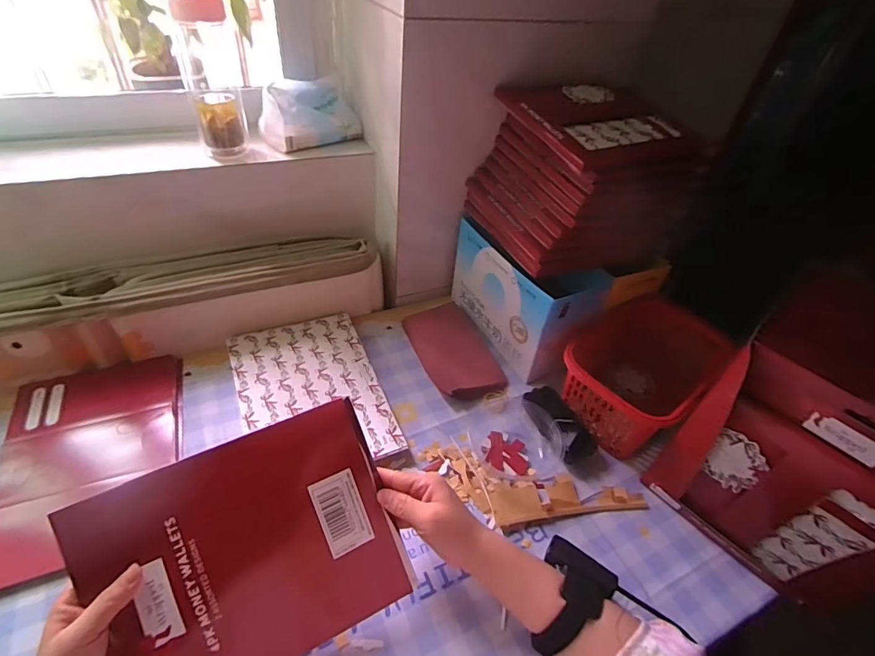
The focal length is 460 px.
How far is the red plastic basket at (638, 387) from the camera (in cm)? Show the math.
Edge pixels: (580, 419), (705, 323)
Actual size ≈ 22.2 cm
Size in the image = √((705 − 580)² + (419 − 323)²) = 158 px
Distance from the camera = focal length × actual size ÷ size in the image = 460 × 22.2 ÷ 158 = 64.6 cm
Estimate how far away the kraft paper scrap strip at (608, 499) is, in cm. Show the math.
Edge pixels: (494, 519), (643, 495)
Actual size ≈ 17.9 cm
Size in the image = √((643 − 494)² + (519 − 495)²) = 151 px
Distance from the camera = focal length × actual size ÷ size in the image = 460 × 17.9 ÷ 151 = 54.5 cm
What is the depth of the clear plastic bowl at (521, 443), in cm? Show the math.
Edge pixels: (468, 439), (562, 440)
Actual size ≈ 12.1 cm
Size in the image = √((562 − 468)² + (440 − 439)²) = 94 px
Distance from the camera = focal length × actual size ÷ size in the image = 460 × 12.1 ÷ 94 = 59.2 cm
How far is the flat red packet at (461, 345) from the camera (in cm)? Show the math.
Edge pixels: (427, 309), (480, 398)
Actual size ≈ 16.1 cm
Size in the image = √((480 − 427)² + (398 − 309)²) = 104 px
Distance from the camera = focal length × actual size ÷ size in the image = 460 × 16.1 ÷ 104 = 71.2 cm
